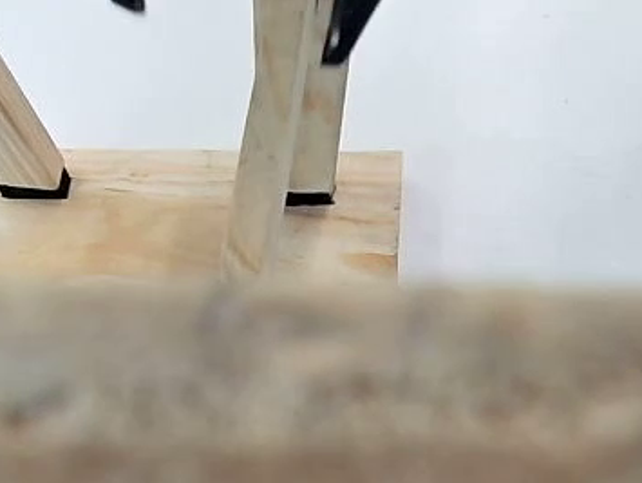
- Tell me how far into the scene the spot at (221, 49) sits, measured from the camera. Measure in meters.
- 0.33 meters.
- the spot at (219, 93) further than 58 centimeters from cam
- Nope.
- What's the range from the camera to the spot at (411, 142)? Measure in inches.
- 12 inches.
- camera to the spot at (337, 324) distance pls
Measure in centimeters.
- 9 centimeters.
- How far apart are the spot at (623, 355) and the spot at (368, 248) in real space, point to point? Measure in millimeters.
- 142 millimeters.
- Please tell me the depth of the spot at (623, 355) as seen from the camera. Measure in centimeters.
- 10 centimeters.
